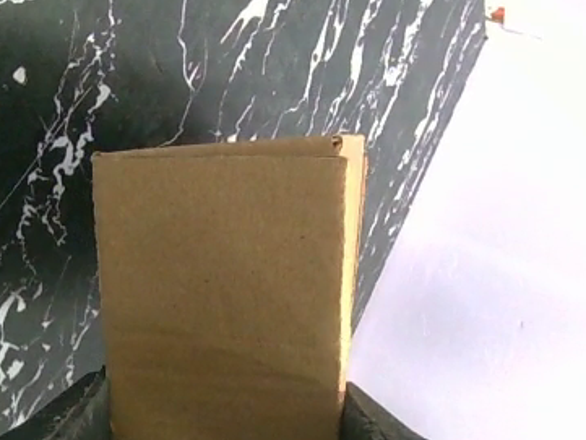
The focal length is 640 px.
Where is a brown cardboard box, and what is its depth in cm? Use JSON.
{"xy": [229, 239], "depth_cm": 12.2}
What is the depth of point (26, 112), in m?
0.189
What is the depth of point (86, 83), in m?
0.205
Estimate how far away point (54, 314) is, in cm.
23.9
